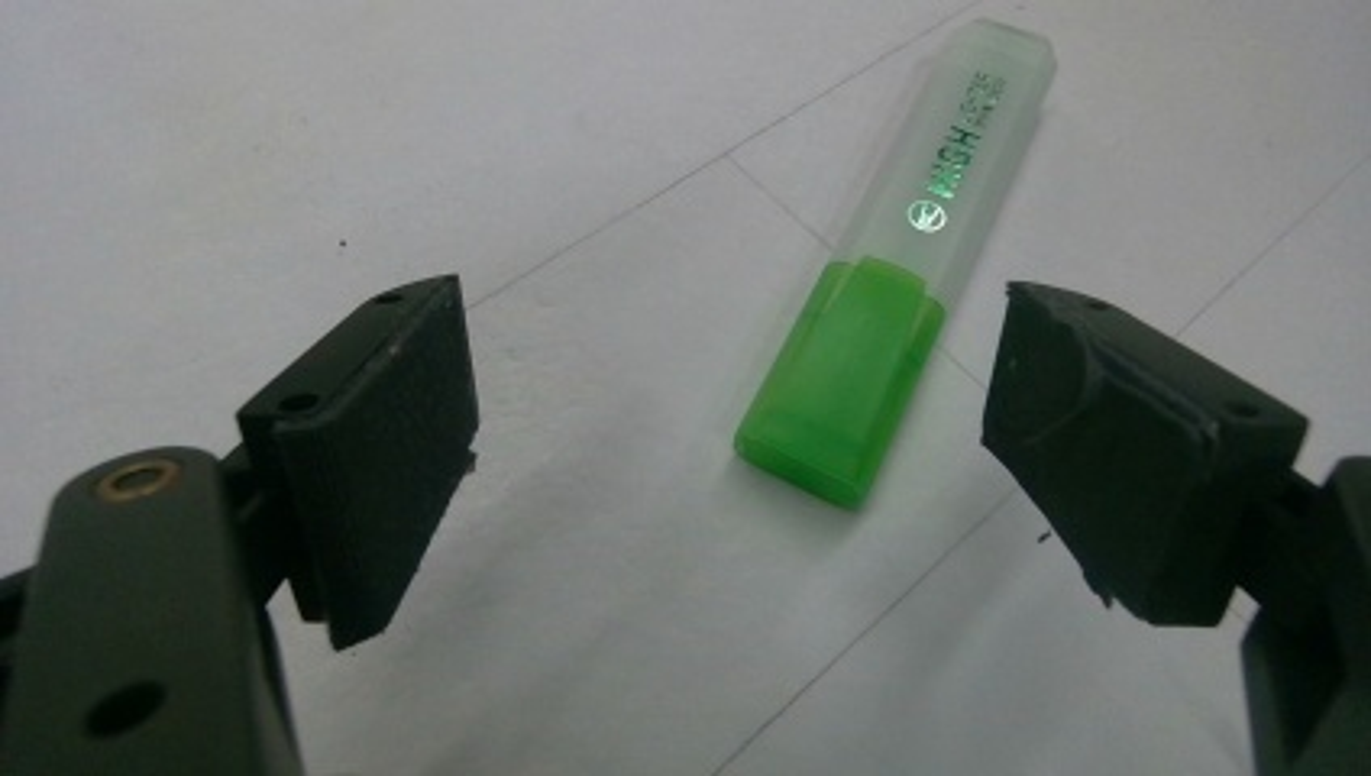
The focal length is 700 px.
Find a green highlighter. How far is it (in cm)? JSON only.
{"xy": [826, 412], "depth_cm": 12.0}
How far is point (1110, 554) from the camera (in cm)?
8.0
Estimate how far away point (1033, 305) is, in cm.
9.2
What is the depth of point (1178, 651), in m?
0.113
